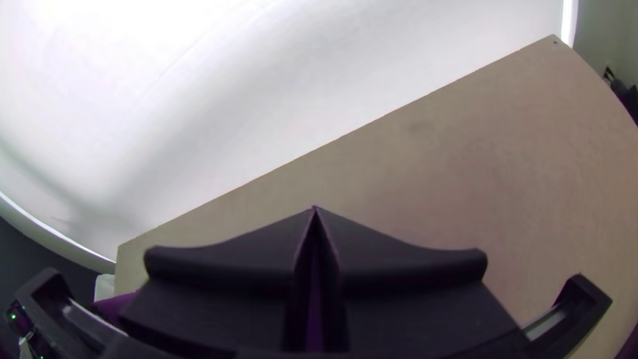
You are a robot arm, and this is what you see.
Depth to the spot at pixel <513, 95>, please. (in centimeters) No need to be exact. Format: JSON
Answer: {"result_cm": 21}
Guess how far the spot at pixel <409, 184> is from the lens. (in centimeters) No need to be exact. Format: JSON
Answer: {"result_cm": 25}
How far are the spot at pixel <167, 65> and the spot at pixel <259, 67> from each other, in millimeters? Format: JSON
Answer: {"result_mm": 125}
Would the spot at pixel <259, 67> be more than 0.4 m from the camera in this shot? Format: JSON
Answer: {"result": false}
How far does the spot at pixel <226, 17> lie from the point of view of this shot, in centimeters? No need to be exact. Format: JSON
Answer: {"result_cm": 21}
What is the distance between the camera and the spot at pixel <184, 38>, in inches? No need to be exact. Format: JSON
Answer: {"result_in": 9}
